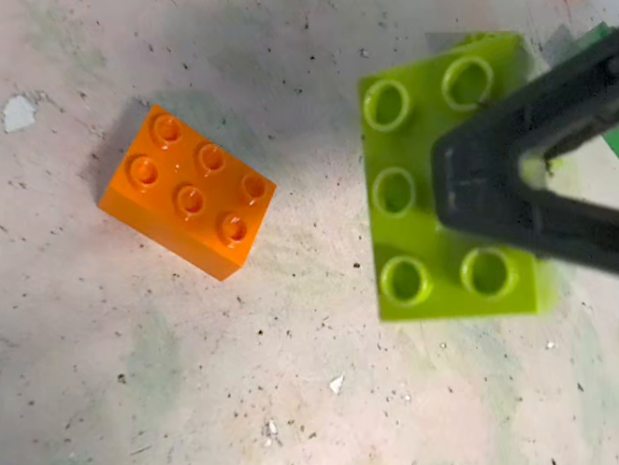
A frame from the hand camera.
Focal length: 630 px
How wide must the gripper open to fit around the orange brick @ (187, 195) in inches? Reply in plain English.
I'd say 1.8 inches.
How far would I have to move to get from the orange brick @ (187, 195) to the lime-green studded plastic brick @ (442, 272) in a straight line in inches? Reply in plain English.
Just about 4.1 inches.
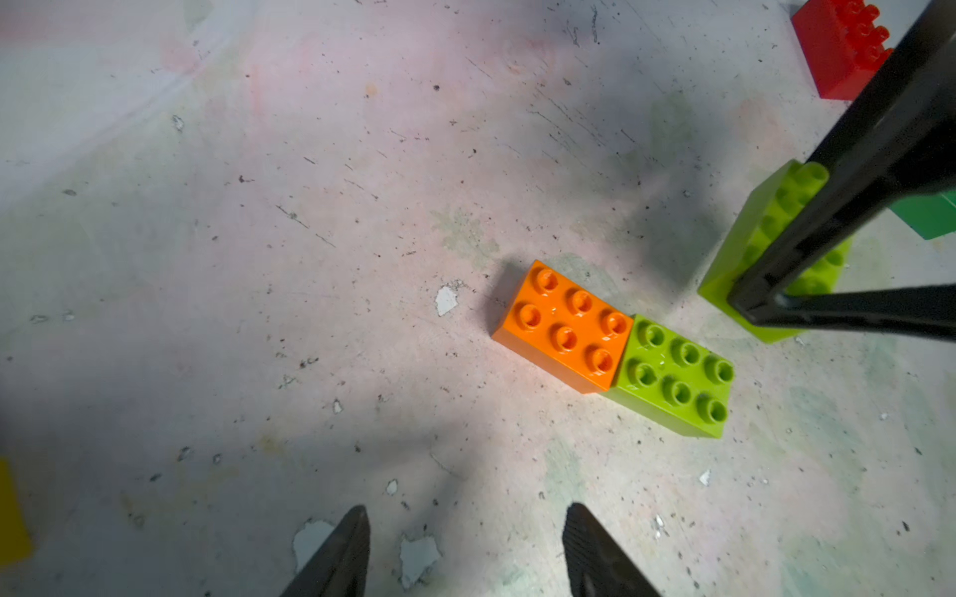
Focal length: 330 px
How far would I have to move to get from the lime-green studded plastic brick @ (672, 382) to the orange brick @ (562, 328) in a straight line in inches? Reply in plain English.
Just about 1.8 inches.
